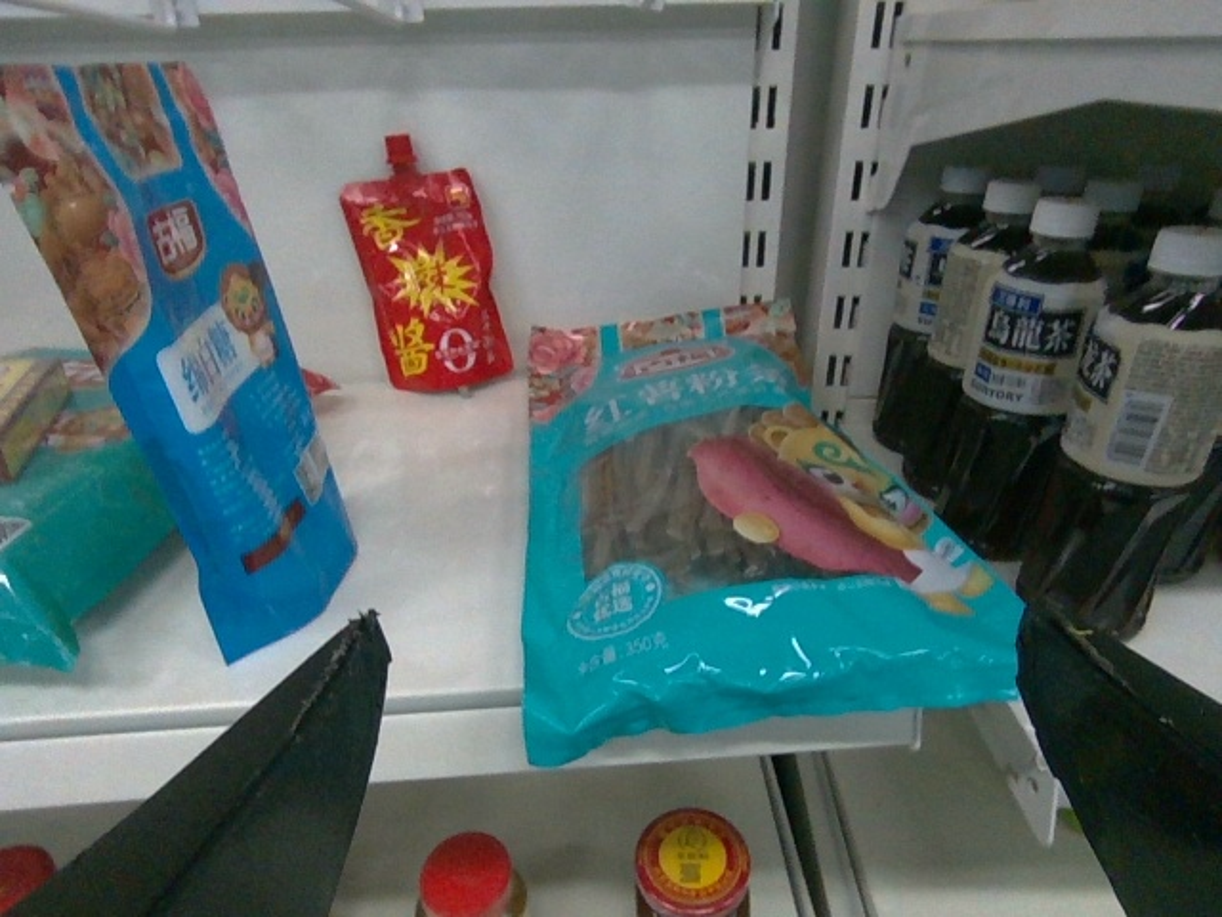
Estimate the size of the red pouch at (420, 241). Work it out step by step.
Real span ≈ 17.5 cm
Edge pixels: (391, 135), (461, 387)
Span in pixels = √((461 − 391)² + (387 − 135)²) = 262 px
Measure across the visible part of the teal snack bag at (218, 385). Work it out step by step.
Real span ≈ 22.2 cm
Edge pixels: (69, 67), (323, 608)
Span in pixels = √((323 − 69)² + (608 − 67)²) = 598 px
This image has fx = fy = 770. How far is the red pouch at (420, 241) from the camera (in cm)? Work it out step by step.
Depth = focal length × real span ÷ span in pixels = 770 × 17.5 ÷ 262 = 51.4 cm
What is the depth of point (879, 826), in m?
0.57
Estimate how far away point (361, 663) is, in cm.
9.1
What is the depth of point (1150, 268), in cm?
33.5
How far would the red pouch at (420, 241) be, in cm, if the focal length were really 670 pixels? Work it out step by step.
Depth = focal length × real span ÷ span in pixels = 670 × 17.5 ÷ 262 = 44.8 cm
